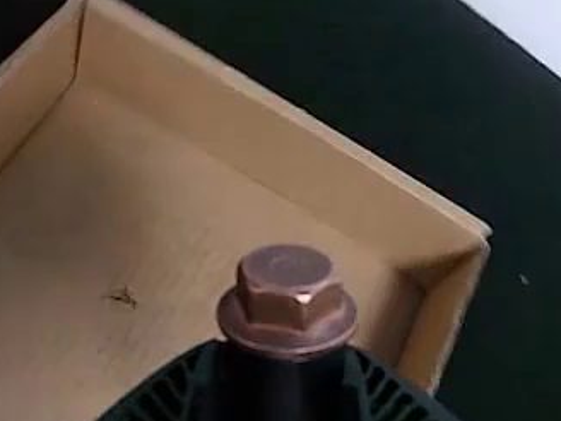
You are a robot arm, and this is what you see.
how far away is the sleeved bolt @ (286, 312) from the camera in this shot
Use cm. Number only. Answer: 11.5
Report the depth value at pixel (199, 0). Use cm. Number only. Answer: 33.6
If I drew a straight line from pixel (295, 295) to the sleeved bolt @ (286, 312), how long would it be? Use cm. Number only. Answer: 0.4
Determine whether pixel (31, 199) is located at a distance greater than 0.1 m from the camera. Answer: Yes.
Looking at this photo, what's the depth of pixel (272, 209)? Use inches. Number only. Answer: 11.5
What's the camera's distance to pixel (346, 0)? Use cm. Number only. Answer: 36.3
